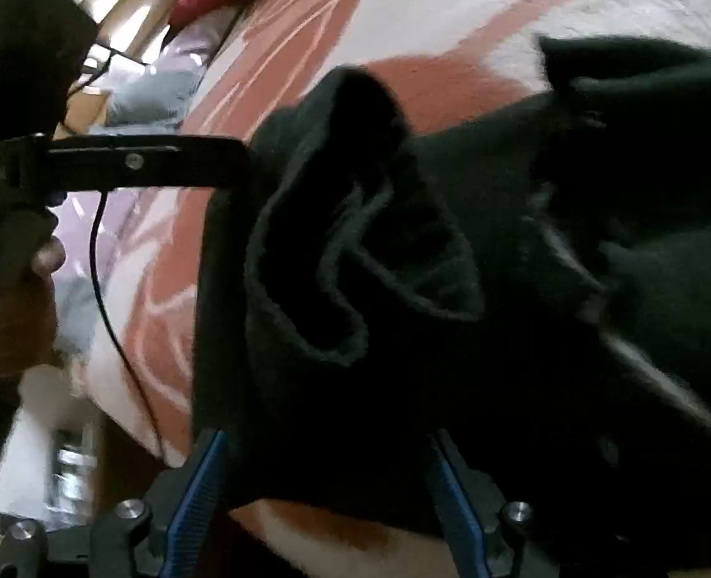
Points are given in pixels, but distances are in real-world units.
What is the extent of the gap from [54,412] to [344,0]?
107.2 cm

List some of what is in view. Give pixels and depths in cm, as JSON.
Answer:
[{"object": "pants", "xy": [516, 295], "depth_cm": 11.4}]

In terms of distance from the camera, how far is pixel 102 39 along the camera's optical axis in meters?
0.92

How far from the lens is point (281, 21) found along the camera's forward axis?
0.55 meters

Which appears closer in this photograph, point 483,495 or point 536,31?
point 483,495

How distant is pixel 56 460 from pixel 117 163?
39.37 inches

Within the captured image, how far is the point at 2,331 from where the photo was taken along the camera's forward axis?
152 millimetres

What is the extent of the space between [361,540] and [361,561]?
0.01m

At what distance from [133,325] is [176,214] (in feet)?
0.55

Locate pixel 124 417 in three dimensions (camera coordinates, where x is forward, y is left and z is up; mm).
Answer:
(425, 301, -163)

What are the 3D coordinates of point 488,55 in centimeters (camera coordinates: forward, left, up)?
(19.5, -8.1, 14.1)

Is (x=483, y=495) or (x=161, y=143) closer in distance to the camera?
(x=483, y=495)

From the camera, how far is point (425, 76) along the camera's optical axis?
230 mm

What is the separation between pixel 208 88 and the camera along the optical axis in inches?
28.54

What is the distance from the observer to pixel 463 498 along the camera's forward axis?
79 millimetres

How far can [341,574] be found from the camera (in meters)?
0.15

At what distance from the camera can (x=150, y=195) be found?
0.69 metres

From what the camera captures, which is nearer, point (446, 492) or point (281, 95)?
point (446, 492)
